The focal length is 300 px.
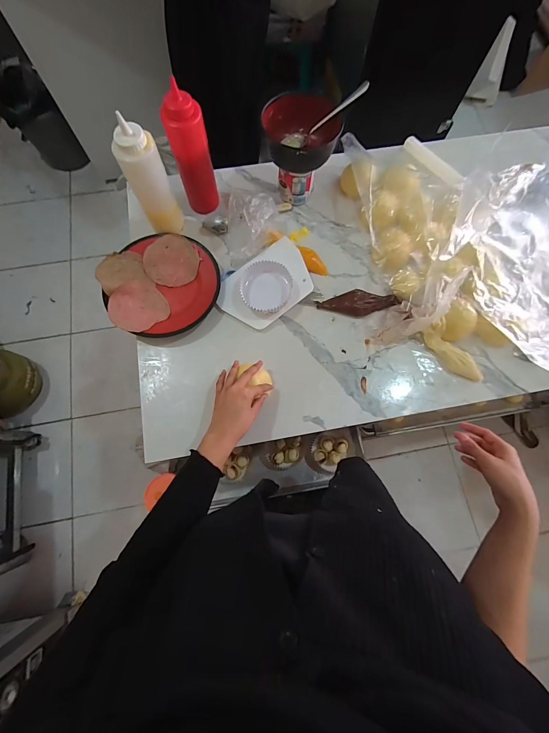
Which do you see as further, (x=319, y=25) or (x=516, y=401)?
(x=319, y=25)

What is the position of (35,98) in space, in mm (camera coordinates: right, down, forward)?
(-1141, -1277, 1455)

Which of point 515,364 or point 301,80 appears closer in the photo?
point 515,364

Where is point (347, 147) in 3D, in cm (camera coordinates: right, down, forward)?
(14.7, -44.0, 61.3)

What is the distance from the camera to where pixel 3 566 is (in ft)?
3.47

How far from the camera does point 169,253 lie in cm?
60.5

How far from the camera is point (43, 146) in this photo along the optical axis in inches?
62.15

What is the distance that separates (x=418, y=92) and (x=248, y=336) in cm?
132.4

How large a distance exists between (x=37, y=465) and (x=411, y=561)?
159.2 cm

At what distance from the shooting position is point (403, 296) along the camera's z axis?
555 millimetres

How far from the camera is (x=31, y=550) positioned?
1.21 metres

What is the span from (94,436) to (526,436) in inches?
74.92

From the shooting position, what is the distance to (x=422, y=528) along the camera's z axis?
1.27 meters

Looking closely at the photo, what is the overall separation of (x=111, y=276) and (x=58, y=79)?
1303 mm

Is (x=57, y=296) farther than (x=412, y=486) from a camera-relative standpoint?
Yes

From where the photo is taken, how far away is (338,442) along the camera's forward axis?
0.71 meters

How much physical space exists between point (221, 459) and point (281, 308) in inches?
11.36

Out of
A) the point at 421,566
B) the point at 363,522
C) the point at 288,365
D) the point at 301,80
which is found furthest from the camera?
the point at 301,80

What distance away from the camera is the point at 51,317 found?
148.7cm

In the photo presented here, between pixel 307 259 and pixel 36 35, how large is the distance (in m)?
1.42

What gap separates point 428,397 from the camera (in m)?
0.55

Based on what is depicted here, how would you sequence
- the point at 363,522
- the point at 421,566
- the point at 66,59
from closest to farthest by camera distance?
1. the point at 421,566
2. the point at 363,522
3. the point at 66,59

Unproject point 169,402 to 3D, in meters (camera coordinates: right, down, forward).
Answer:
(-0.190, 0.064, 0.548)
